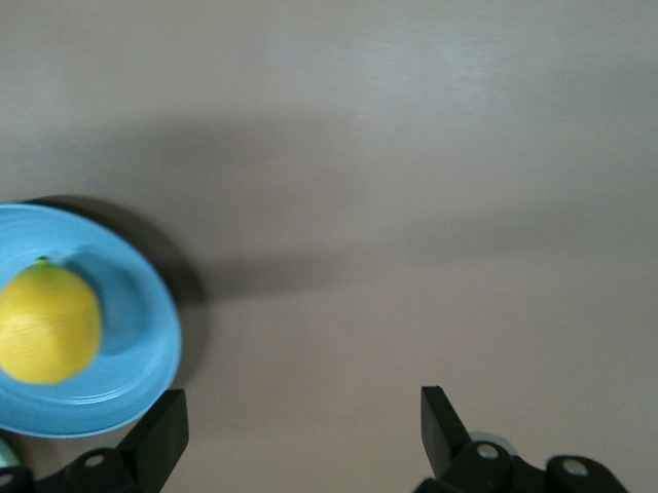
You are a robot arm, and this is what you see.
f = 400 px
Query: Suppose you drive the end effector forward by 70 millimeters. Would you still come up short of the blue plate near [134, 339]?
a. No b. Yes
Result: b
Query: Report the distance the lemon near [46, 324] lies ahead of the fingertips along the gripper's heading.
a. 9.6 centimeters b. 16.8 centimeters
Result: a
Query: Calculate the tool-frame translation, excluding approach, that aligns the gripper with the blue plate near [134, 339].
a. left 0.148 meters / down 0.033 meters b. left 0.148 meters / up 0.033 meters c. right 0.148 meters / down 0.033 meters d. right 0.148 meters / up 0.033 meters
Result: a
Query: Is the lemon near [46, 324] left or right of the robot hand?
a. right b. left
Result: b
